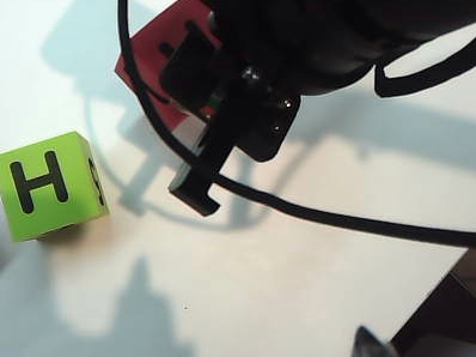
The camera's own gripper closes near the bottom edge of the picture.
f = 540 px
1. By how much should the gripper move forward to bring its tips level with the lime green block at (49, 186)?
That'd be 0.192 metres.
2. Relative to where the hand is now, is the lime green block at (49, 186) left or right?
From what I can see, left.
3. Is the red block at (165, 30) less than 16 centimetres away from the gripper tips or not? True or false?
false
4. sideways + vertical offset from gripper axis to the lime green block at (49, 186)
Move the gripper 0.080 metres left and 0.101 metres down.
